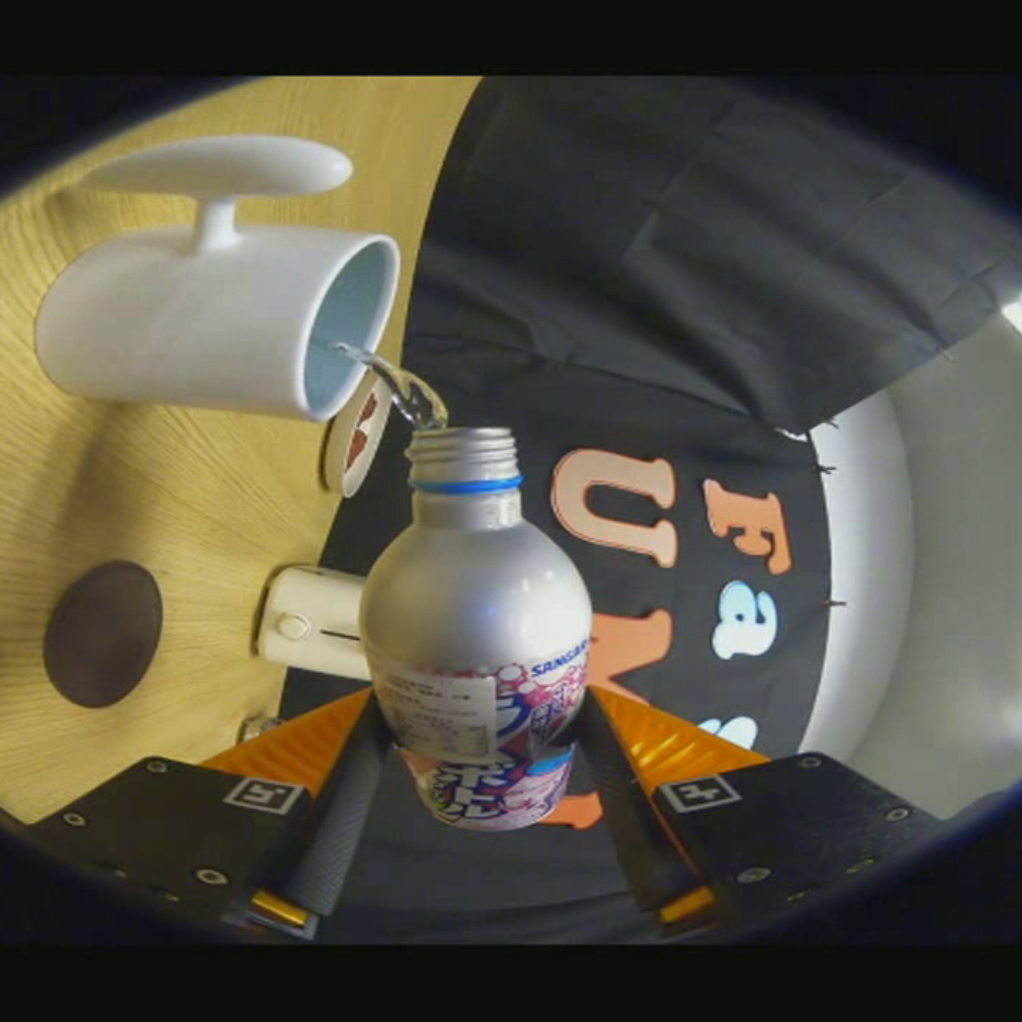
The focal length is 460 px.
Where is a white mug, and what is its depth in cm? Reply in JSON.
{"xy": [196, 317], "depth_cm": 7.5}
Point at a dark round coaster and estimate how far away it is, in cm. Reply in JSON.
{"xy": [101, 636], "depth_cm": 15.6}
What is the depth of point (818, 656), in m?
0.929
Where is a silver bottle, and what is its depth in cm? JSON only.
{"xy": [474, 612], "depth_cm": 10.0}
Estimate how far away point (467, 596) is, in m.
0.101
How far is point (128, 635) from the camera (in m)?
0.183
